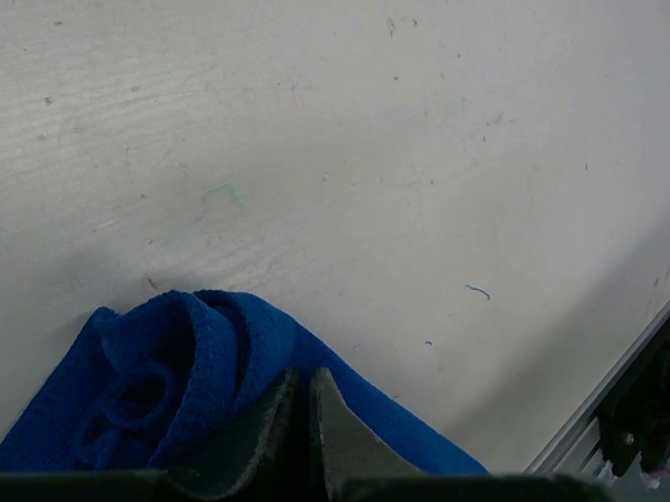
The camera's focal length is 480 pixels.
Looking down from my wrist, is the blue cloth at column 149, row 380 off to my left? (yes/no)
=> yes
